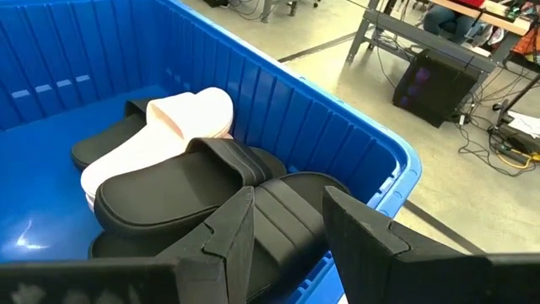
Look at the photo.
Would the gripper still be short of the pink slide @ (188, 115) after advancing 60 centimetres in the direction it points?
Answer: No
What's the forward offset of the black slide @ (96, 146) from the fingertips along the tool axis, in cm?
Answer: Along the gripper's pointing direction, the black slide @ (96, 146) lies ahead of the fingertips by 30.5 centimetres.
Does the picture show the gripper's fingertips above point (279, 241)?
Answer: Yes.
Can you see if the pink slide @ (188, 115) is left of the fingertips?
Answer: Yes
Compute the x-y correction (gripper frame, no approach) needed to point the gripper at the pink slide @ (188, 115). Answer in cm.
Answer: Aligning the claw with the pink slide @ (188, 115) in the gripper's own frame takes 12.5 centimetres to the left and 3.5 centimetres down.
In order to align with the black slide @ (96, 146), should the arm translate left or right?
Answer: To center on the black slide @ (96, 146), the arm must translate left.
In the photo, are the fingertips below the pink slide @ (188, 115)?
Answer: Yes.
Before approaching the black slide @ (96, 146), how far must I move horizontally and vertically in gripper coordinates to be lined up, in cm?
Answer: The sideways and vertical offset from the gripper's axis to the black slide @ (96, 146) is 27.9 centimetres to the left and 8.8 centimetres down.
